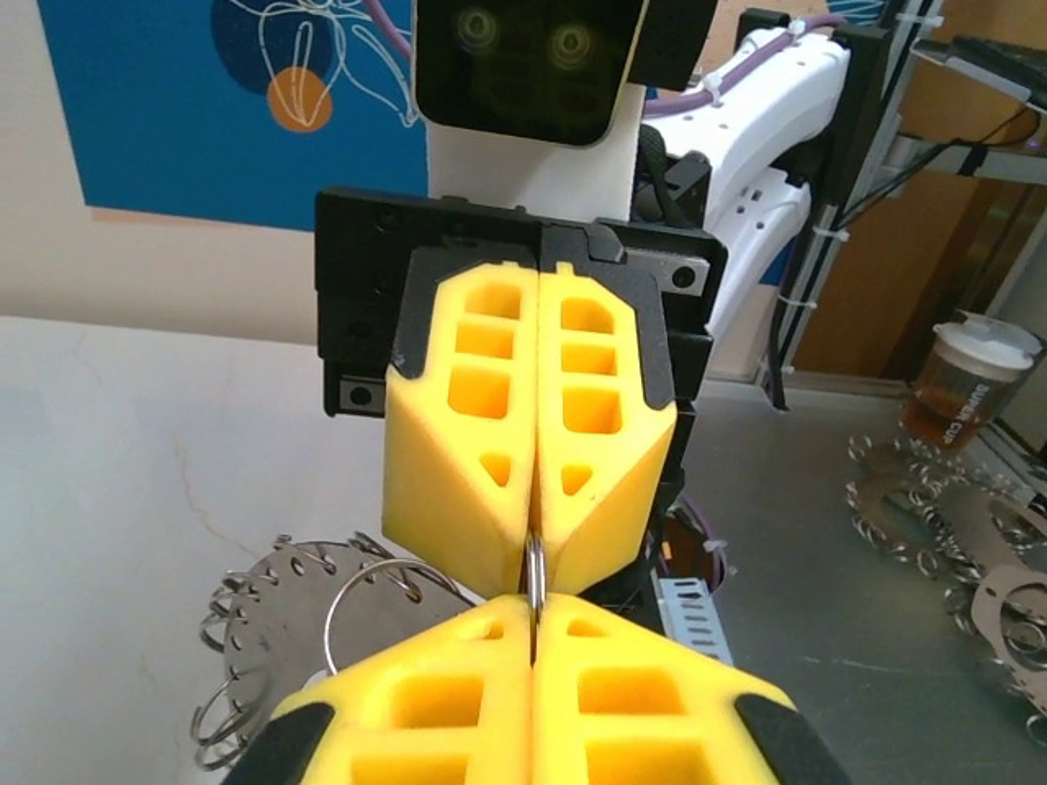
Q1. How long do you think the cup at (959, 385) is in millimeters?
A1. 158

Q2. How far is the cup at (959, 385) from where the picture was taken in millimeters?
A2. 693

